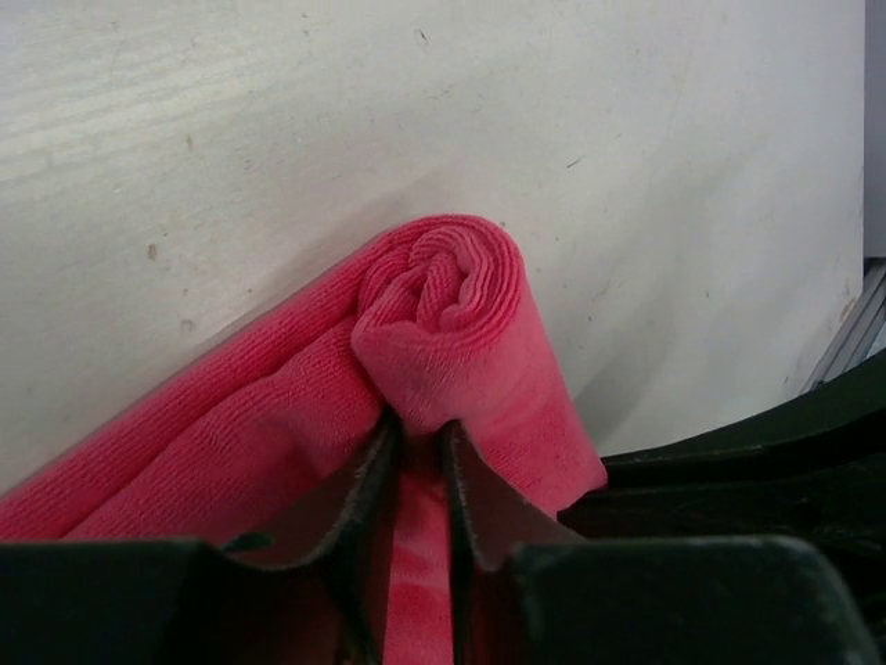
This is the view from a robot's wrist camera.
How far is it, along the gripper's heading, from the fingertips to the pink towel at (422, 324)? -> approx. 10 millimetres
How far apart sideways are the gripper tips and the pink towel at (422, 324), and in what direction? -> 1 millimetre right
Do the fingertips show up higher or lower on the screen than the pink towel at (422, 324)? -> lower
